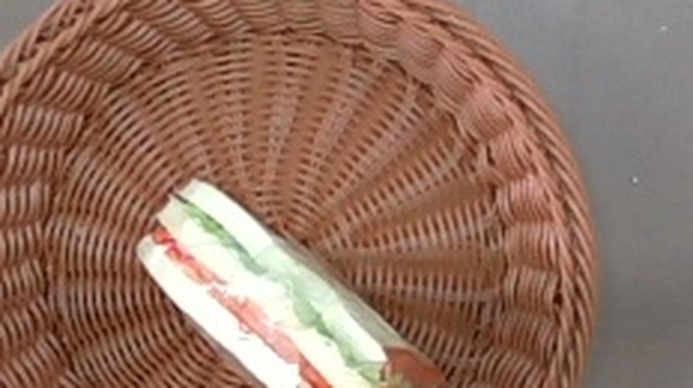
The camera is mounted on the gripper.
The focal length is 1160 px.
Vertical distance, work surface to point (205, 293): 3 inches
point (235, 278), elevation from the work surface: 3 inches
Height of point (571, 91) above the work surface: 0 inches
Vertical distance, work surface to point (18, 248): 1 inch
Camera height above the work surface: 22 inches
